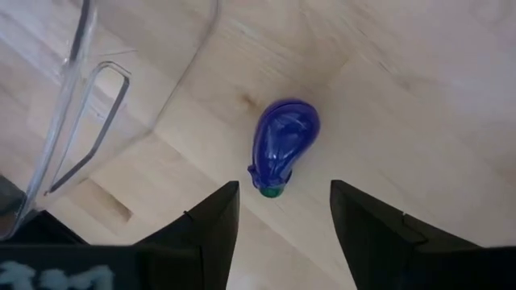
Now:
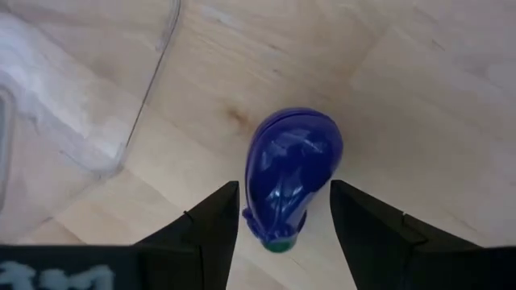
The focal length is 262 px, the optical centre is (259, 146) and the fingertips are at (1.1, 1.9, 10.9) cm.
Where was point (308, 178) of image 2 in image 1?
[295, 146]
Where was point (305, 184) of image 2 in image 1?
[293, 150]
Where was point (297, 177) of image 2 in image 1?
[288, 146]
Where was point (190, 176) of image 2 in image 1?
[208, 143]
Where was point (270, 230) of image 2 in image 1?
[267, 179]
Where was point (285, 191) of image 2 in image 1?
[280, 155]
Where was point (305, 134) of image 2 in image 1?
[297, 116]
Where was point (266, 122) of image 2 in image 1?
[271, 107]
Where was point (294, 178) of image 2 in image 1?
[286, 146]
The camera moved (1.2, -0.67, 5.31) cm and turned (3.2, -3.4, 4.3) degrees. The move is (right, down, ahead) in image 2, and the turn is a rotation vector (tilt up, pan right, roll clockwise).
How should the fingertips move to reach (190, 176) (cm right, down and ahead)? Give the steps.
Same point in image 1: (208, 143)
Lens distortion: small
With the camera's turn undone = (208, 143) rotated by (-3.2, 3.4, -4.3) degrees = (224, 161)
Shift in x = 224 - 190 = 34 px
Pixels from centre = 224 - 259 = -35 px
Depth = (focal length · move right - pixels from centre · move ahead) / shift = (262 · 1.2 - (-35) · 5.31) / 34 = (314.4 - (-185.85)) / 34 = 500.25 / 34 = 14.7 cm
Right of the camera = (x - centre x) · depth / focal length = (190 - 259) · 14.7 / 262 = -3.9 cm
Down from the camera = (y - centre y) · depth / focal length = (176 - 146) · 14.7 / 262 = 1.7 cm
From the fingertips = (right, down, depth) - fingertips = (-3.9, 1.7, 14.7) - (1.1, 1.9, 10.9) = (-5.0, -0.2, 3.8) cm
Between the fingers? no
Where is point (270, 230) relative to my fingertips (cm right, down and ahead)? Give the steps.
Same point in image 1: (267, 179)
Lens distortion: small
With the camera's turn undone = (267, 179) rotated by (-3.2, 3.4, -4.3) degrees = (286, 193)
Shift in y = 193 - 230 = -37 px
Pixels from centre = 193 - 146 = 47 px
Depth = (focal length · move down - pixels from centre · move ahead) / shift = (262 · (-0.67) - 47 · 5.31) / (-37) = (-175.54 - 249.57) / (-37) = -425.11 / (-37) = 11.5 cm
Right of the camera = (x - centre x) · depth / focal length = (270 - 259) · 11.5 / 262 = 0.5 cm
Down from the camera = (y - centre y) · depth / focal length = (230 - 146) · 11.5 / 262 = 3.7 cm
From the fingertips = (right, down, depth) - fingertips = (0.5, 3.7, 11.5) - (1.1, 1.9, 10.9) = (-0.6, 1.8, 0.6) cm
Between the fingers? no
